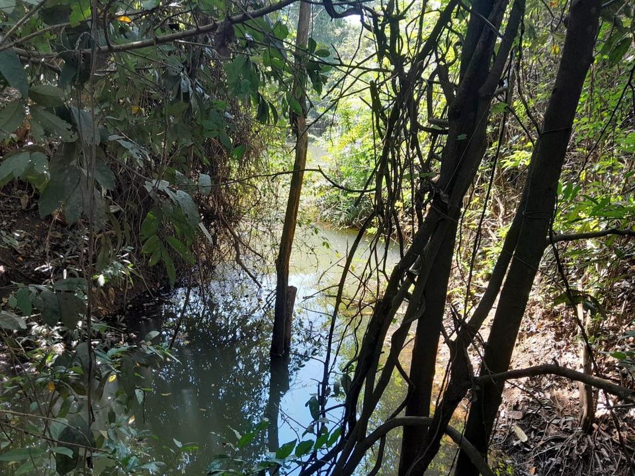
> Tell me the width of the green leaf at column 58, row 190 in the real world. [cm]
6.1 centimeters
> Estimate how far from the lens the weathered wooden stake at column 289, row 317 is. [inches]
187.2 inches
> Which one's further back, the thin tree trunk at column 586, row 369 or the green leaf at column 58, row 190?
The thin tree trunk
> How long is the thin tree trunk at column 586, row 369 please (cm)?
68.3 centimeters
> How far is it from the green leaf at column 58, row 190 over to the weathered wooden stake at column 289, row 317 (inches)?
131.9 inches
